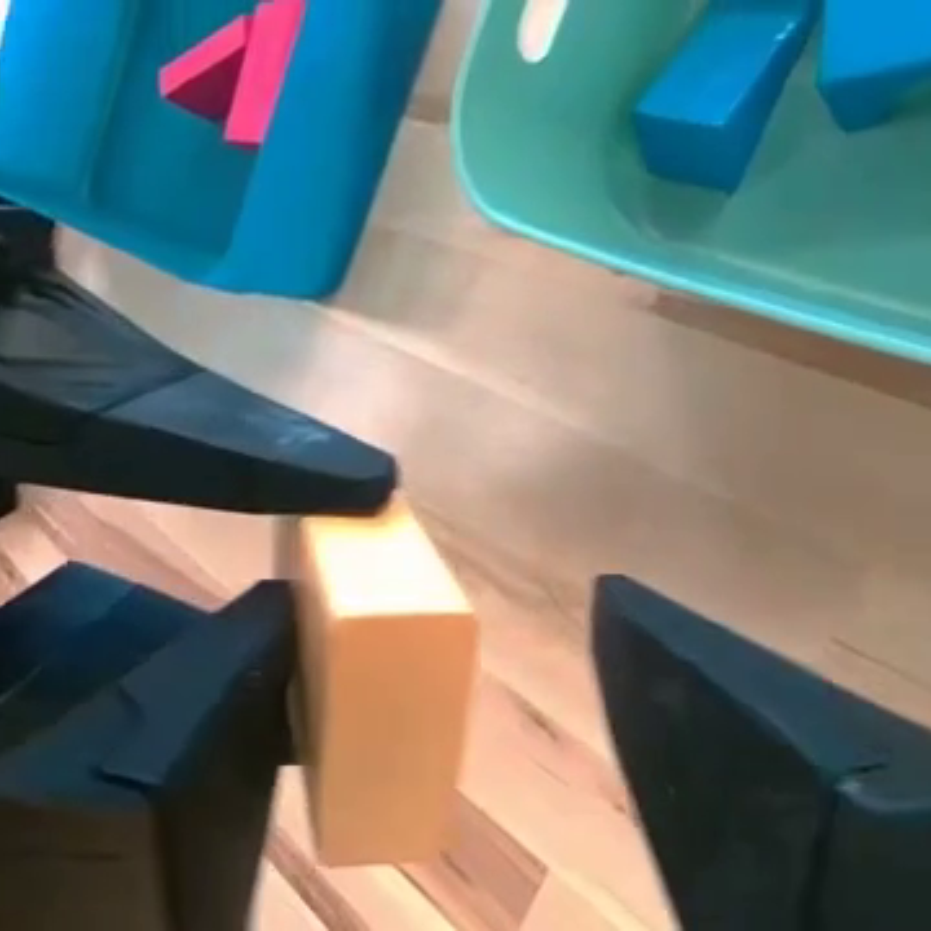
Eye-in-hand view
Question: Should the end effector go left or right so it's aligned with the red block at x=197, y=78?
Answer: left

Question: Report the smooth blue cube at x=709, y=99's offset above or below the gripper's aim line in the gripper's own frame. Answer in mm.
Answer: up 71 mm

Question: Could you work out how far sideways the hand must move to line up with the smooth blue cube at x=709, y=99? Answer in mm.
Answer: right 85 mm

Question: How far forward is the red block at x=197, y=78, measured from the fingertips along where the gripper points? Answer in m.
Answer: about 0.327 m

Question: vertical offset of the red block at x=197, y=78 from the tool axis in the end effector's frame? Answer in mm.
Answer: up 89 mm

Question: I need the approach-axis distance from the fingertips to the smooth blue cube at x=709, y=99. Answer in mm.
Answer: about 165 mm

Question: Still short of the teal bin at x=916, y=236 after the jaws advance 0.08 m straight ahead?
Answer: yes

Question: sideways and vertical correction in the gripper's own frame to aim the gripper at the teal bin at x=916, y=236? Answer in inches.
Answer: right 5.3 in, then up 1.4 in

